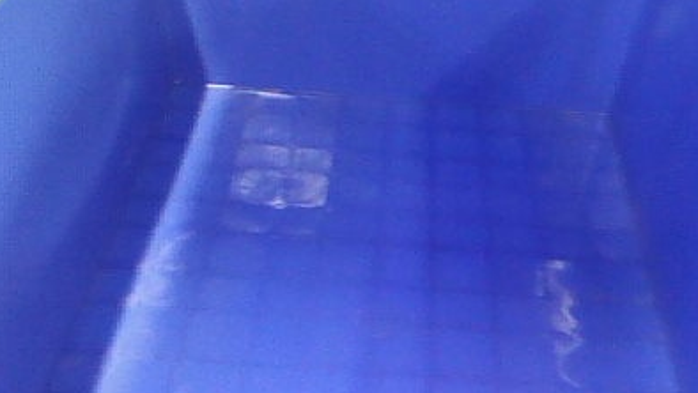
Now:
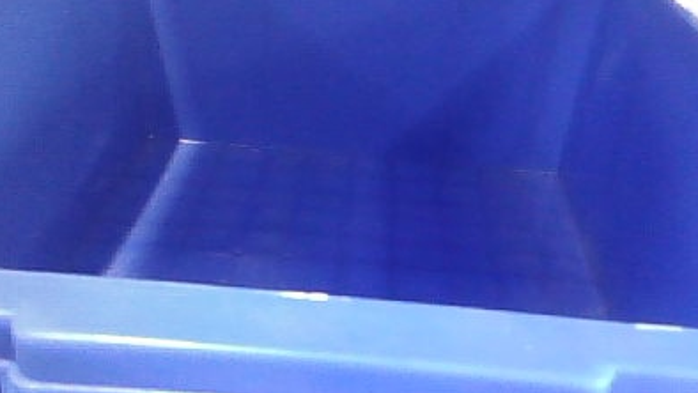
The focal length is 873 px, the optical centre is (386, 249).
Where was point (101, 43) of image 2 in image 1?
[119, 11]
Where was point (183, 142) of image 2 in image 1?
[211, 87]
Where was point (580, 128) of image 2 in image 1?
[633, 75]
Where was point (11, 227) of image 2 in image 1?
[40, 252]
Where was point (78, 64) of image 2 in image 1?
[96, 46]
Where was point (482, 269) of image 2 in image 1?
[525, 249]
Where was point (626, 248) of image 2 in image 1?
[677, 240]
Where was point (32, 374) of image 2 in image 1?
out of view
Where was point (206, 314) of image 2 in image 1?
out of view
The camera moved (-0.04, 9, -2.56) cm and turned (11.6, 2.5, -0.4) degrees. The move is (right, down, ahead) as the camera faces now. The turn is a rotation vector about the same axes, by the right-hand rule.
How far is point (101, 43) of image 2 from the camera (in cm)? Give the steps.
Same point in image 1: (119, 11)
Lens distortion: small
Corrected for the turn = (119, 11) rotated by (-11.6, -2.5, 0.4) degrees = (88, 189)
Parallax in y = 189 - 43 = 146 px
Pixels from centre = 189 - 249 = -60 px
Depth = (focal length * move down - pixels from centre * move ahead) / parallax = (873 * 9 - (-60) * (-2.56)) / 146 = (7857 - 153.6) / 146 = 7703.4 / 146 = 52.8 cm
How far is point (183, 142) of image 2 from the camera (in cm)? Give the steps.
Same point in image 1: (211, 87)
Lens distortion: small
Corrected for the turn = (211, 87) rotated by (-11.6, -2.5, 0.4) degrees = (175, 264)
Parallax in y = 264 - 142 = 122 px
Pixels from centre = 264 - 249 = 15 px
Depth = (focal length * move down - pixels from centre * move ahead) / parallax = (873 * 9 - 15 * (-2.56)) / 122 = (7857 - (-38.4)) / 122 = 7895.4 / 122 = 64.7 cm
